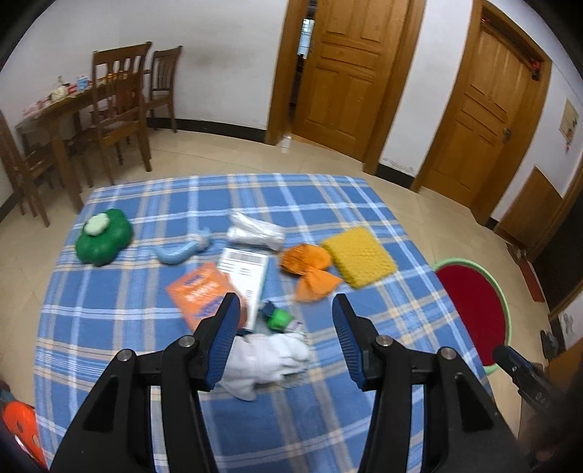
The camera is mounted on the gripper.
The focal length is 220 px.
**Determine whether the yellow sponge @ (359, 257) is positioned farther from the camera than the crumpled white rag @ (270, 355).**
Yes

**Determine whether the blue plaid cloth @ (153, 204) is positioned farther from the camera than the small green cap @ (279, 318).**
Yes

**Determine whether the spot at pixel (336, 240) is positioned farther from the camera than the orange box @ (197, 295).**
Yes

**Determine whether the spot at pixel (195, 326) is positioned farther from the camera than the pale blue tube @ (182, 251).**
No

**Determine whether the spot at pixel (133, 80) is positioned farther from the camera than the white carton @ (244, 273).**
Yes

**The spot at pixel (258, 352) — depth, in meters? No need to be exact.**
0.15

